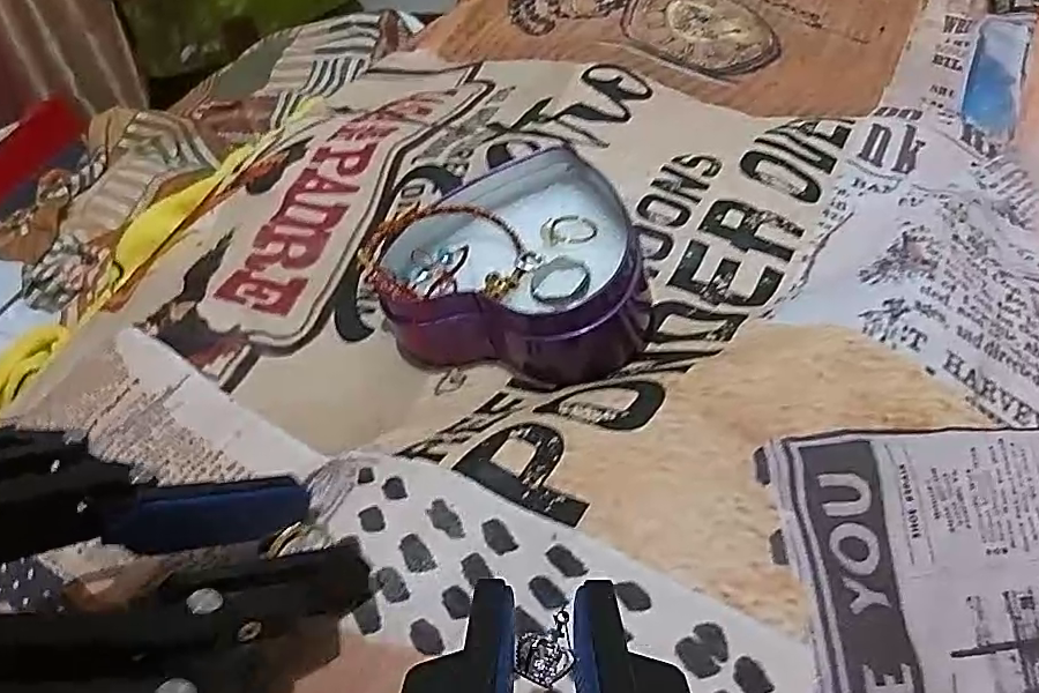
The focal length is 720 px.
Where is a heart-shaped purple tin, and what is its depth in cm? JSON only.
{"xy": [575, 319], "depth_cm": 23.3}
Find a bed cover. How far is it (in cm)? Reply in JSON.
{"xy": [959, 475], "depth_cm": 19.3}
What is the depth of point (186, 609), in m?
0.132
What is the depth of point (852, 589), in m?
0.168
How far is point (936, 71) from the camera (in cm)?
49.0
